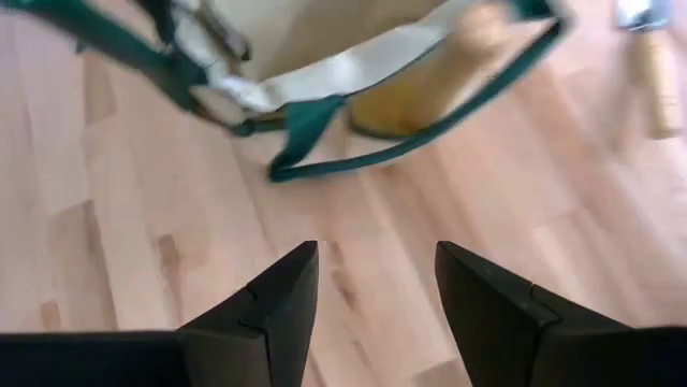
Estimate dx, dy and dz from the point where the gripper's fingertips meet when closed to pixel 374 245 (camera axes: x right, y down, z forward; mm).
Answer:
(8, 21, 152)

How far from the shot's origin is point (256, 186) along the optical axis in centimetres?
28.2

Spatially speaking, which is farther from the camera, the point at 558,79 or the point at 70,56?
the point at 70,56

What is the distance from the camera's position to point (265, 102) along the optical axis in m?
0.150

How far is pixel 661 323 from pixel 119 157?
43.4 cm

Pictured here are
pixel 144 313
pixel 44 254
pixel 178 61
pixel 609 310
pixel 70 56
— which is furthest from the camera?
pixel 70 56

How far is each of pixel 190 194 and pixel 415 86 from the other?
21.0cm

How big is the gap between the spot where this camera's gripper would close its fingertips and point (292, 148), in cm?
6.7

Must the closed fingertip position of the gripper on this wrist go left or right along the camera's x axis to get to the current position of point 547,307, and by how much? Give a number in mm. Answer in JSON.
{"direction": "right", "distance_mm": 26}

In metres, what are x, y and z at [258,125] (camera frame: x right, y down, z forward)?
(-0.045, -0.034, 0.172)

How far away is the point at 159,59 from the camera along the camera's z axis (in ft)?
0.477

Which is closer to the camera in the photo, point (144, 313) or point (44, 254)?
point (144, 313)

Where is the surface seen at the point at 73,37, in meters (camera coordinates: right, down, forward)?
(-0.096, -0.054, 0.119)

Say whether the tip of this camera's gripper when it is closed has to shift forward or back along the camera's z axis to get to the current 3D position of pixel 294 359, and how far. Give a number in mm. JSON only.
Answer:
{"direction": "back", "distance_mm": 33}

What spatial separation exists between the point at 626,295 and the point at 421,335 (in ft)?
0.470

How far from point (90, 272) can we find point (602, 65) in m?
0.450

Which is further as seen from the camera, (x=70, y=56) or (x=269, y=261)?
(x=70, y=56)

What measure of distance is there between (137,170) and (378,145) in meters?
0.232

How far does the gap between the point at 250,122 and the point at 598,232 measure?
0.818 feet

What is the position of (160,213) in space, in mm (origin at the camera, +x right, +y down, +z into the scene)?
(-156, 17, 284)

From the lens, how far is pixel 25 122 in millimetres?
322

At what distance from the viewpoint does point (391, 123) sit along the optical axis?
17.3cm

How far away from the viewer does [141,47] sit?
0.453ft

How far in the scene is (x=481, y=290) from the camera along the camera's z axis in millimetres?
76

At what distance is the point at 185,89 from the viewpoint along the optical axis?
0.155 m

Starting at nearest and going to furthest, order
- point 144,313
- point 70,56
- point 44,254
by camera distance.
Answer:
point 144,313 → point 44,254 → point 70,56

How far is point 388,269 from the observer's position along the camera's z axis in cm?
25.5
